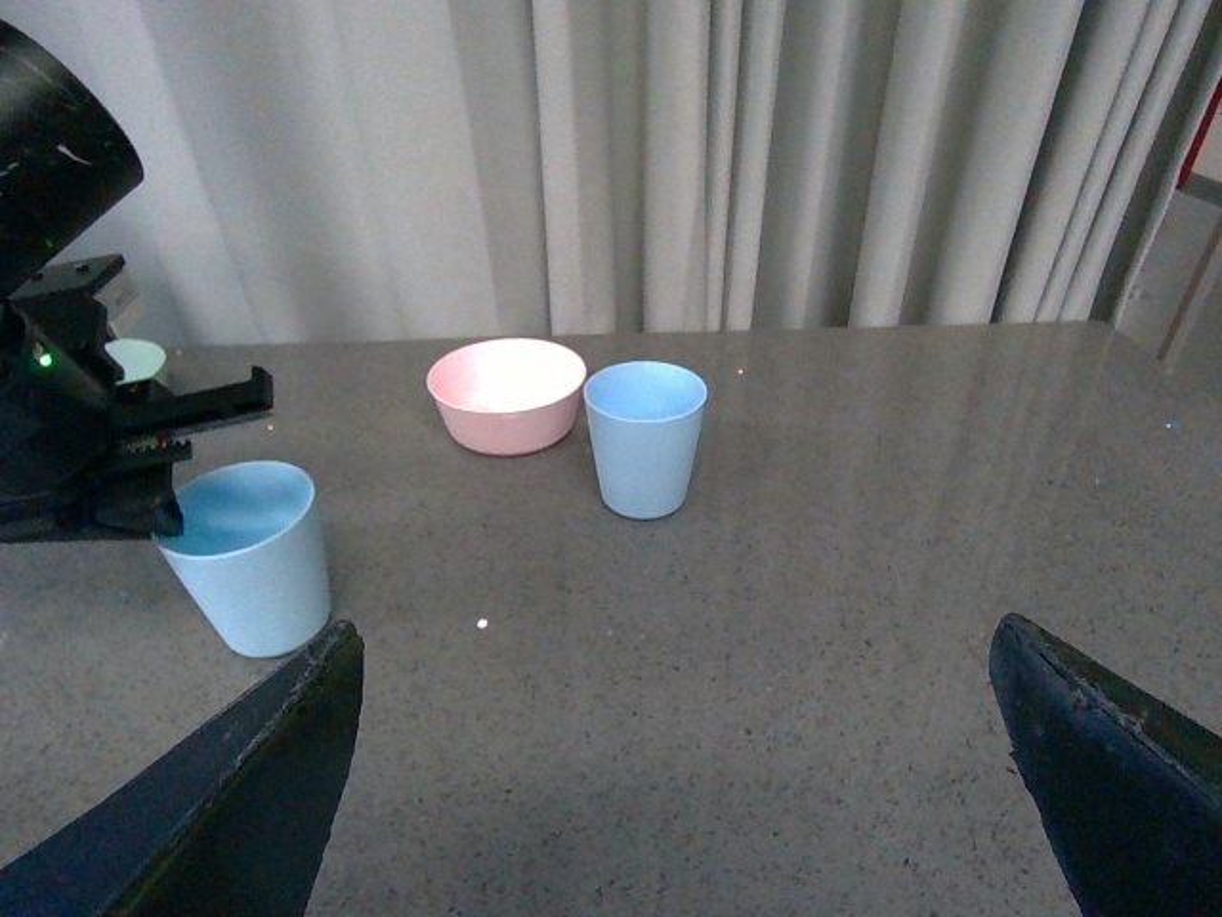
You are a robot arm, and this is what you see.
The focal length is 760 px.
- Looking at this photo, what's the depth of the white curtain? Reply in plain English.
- The camera depth at the white curtain is 66.2 cm.
